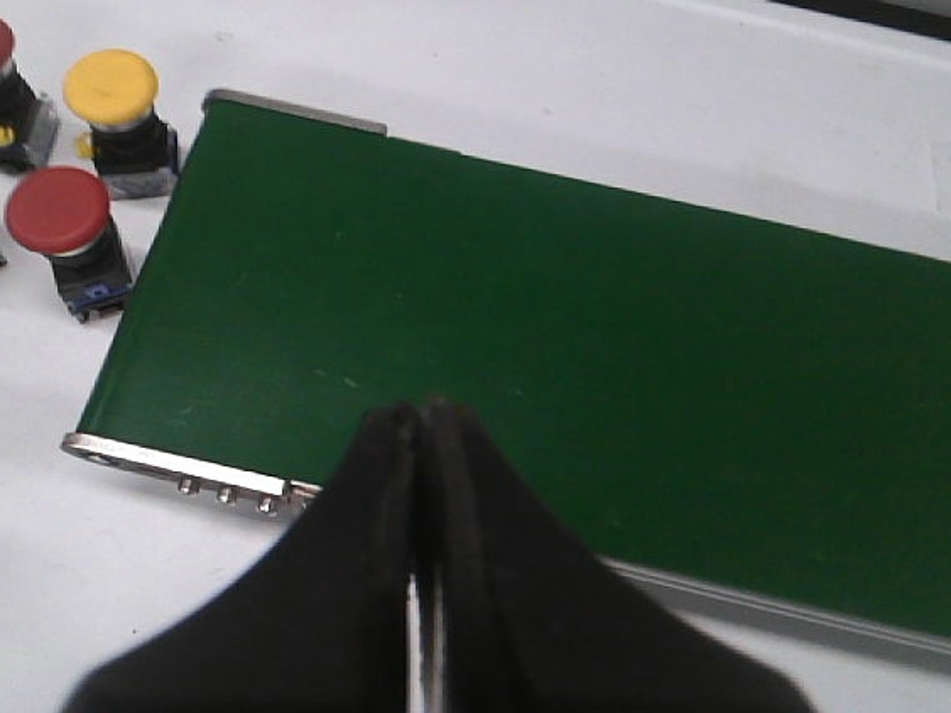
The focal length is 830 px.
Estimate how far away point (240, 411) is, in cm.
29.6
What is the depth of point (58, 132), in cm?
41.9
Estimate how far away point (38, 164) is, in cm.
39.9
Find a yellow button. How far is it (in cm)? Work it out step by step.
Pixel: (108, 88)
Edge pixels: (65, 87), (157, 87)
Size in the image = 157 − 65 = 92 px
Real size ≈ 3.7 cm
Depth = focal length × real size ÷ size in the image = 830 × 3.7 ÷ 92 = 33.4 cm
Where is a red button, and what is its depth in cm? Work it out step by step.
Pixel: (56, 212)
Edge pixels: (5, 211), (108, 211)
Size in the image = 108 − 5 = 103 px
Real size ≈ 3.7 cm
Depth = focal length × real size ÷ size in the image = 830 × 3.7 ÷ 103 = 29.8 cm
